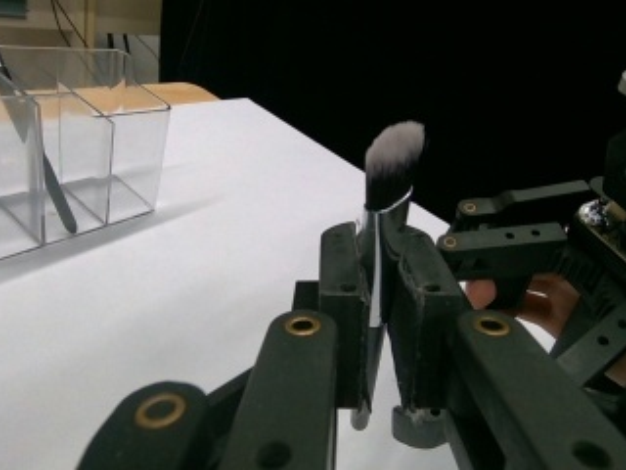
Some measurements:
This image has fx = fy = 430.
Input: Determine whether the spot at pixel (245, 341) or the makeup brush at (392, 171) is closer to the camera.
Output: the makeup brush at (392, 171)
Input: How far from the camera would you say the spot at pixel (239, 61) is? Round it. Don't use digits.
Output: one hundred twenty-three centimetres
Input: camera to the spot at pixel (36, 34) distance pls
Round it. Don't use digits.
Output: one hundred thirty-nine centimetres
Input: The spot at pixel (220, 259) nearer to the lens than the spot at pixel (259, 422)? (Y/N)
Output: N
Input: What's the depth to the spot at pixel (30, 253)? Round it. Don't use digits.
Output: twenty-six centimetres
